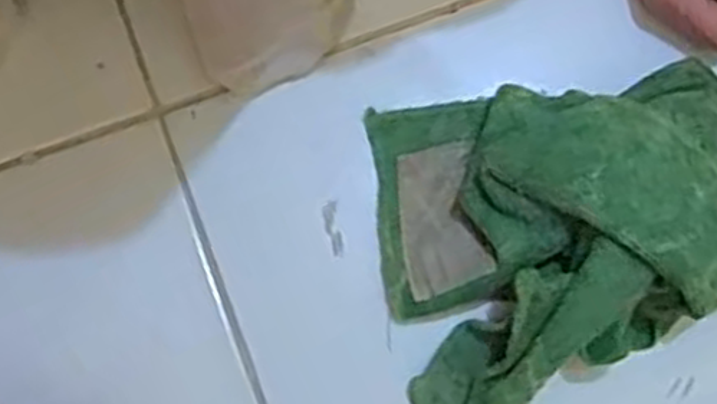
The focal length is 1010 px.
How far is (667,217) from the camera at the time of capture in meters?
0.436

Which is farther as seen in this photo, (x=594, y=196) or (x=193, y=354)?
(x=193, y=354)

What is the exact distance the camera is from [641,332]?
0.477 meters

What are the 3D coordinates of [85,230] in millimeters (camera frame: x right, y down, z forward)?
(-131, 13, 491)

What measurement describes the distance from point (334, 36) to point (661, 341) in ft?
0.703

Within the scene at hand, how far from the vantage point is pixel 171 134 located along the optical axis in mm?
499

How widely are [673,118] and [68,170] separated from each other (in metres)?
0.288

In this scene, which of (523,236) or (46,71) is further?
(46,71)

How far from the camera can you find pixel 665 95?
1.526ft

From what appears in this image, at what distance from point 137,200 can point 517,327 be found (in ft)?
0.630

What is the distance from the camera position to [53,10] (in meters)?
0.513

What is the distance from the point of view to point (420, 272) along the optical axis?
0.472 m

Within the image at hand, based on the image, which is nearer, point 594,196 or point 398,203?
point 594,196

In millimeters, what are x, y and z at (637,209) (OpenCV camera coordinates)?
(120, 3, 435)

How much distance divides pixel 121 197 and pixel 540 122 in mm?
205

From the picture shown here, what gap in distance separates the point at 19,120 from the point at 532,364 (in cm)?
27.3

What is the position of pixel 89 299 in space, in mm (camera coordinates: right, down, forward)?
(-127, 46, 484)

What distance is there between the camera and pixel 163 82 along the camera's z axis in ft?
1.647

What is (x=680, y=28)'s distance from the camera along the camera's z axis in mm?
500

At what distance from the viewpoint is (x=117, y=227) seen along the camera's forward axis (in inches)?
19.38

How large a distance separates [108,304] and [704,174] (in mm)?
282
